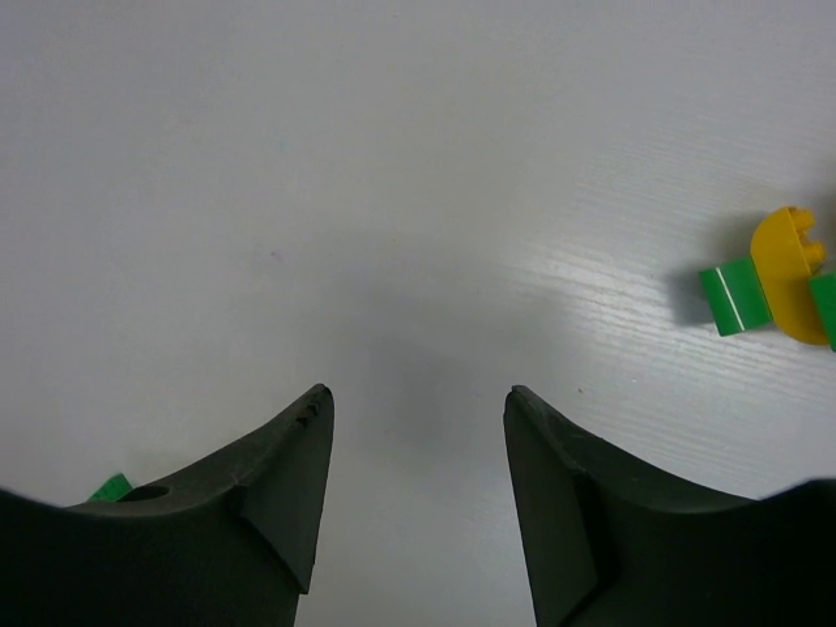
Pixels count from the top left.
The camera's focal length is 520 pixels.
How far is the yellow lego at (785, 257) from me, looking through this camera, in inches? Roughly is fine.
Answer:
9 in
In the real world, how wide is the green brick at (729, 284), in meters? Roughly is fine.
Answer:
0.02 m
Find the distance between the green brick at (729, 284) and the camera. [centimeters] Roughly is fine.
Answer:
23 cm
